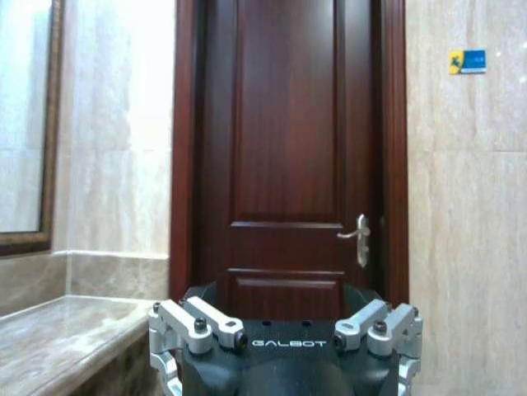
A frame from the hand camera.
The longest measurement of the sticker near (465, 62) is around 12 cm.
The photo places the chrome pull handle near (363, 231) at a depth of 98 cm.
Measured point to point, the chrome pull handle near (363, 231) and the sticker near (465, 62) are 57 cm apart.
